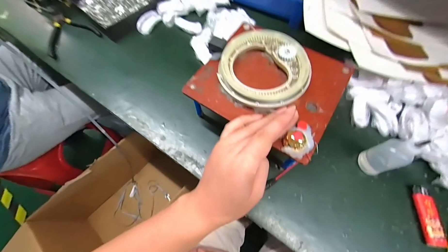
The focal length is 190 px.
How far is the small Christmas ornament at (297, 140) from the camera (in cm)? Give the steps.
Edges: (282, 152), (309, 125)
Real size ~ 4.7 cm
Size in pixels = sqrt((309 - 282)**2 + (152 - 125)**2) = 38 px
Depth = focal length * real size / size in pixels = 190 * 4.7 / 38 = 23.5 cm
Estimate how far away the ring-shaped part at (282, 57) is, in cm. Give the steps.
Edges: (217, 69), (311, 69)
Real size ~ 13.7 cm
Size in pixels = 311 - 217 = 94 px
Depth = focal length * real size / size in pixels = 190 * 13.7 / 94 = 27.7 cm
